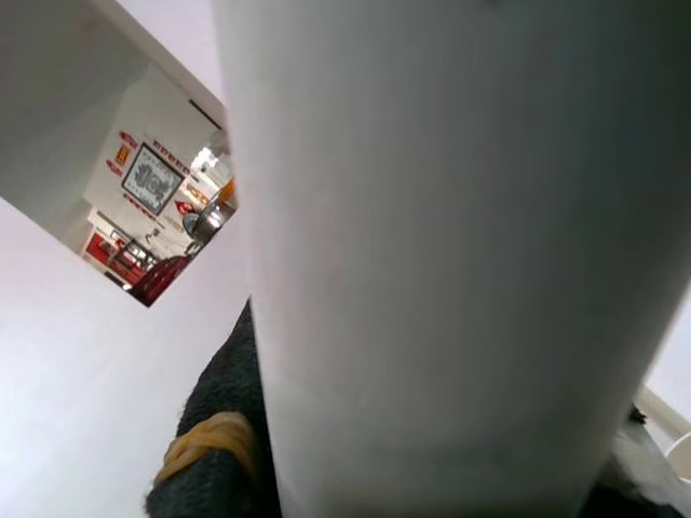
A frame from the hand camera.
**depth of the surface at 293,258**
52 mm

**What depth does the camera see the surface at 486,498 at?**
61 mm

**distance camera the surface at 651,291**
52 mm

